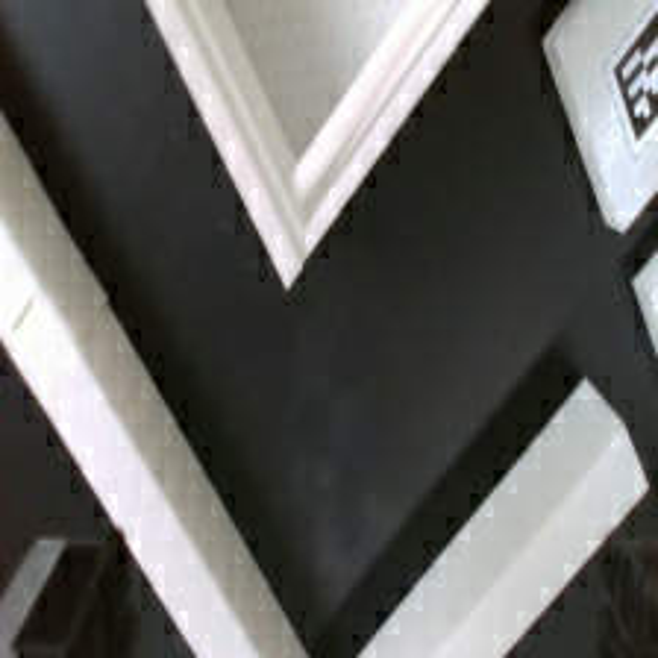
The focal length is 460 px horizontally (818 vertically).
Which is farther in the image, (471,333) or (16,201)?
(471,333)

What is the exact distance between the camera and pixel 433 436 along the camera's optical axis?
0.214m

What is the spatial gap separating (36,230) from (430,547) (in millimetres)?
185

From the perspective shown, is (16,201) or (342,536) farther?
(342,536)

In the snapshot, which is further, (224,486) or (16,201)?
(224,486)

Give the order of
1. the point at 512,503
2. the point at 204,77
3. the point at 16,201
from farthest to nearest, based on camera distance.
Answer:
the point at 512,503 → the point at 16,201 → the point at 204,77

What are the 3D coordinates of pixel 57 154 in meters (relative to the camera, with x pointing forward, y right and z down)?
(0.189, -0.112, -0.039)

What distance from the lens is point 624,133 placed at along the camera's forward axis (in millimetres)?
182

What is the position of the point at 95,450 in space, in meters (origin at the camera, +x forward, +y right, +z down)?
(0.180, -0.092, 0.028)

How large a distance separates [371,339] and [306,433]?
0.039 m

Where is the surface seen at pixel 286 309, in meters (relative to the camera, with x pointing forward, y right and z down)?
(0.203, -0.021, -0.003)

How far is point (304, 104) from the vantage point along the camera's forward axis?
7.34 inches

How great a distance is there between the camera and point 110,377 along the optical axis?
7.22 inches

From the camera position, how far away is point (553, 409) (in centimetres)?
21.4

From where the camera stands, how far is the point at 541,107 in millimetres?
192

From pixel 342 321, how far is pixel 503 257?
0.072 metres

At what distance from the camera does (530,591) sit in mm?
194

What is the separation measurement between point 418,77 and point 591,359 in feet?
0.429

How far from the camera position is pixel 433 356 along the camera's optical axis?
0.683 ft

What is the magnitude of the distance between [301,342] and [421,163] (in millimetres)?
67

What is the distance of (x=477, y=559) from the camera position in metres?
0.206

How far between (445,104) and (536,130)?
39 millimetres

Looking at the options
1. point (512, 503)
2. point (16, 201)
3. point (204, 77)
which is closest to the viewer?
point (204, 77)
